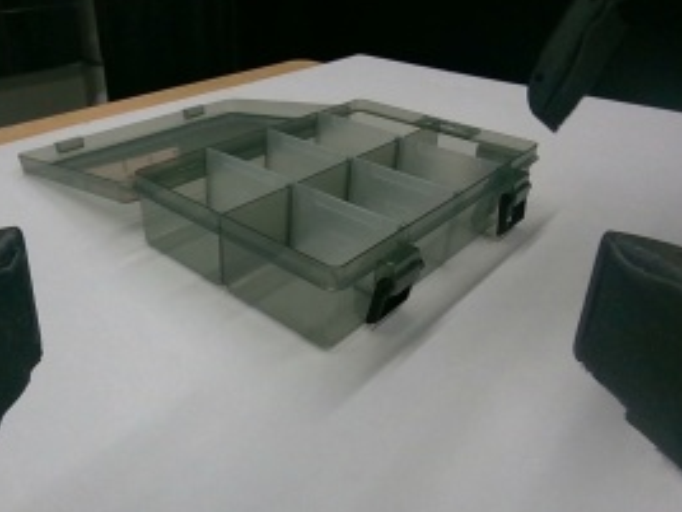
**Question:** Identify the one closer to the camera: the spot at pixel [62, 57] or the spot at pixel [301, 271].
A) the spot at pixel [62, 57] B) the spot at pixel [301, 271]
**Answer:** B) the spot at pixel [301, 271]

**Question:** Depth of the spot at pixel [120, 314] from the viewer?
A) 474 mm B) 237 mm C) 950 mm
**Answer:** B) 237 mm

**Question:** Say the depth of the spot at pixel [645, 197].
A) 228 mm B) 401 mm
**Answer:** B) 401 mm

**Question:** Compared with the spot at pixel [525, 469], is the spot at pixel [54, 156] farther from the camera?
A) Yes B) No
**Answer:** A) Yes

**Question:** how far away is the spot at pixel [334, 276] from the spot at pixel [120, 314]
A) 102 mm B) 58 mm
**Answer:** A) 102 mm

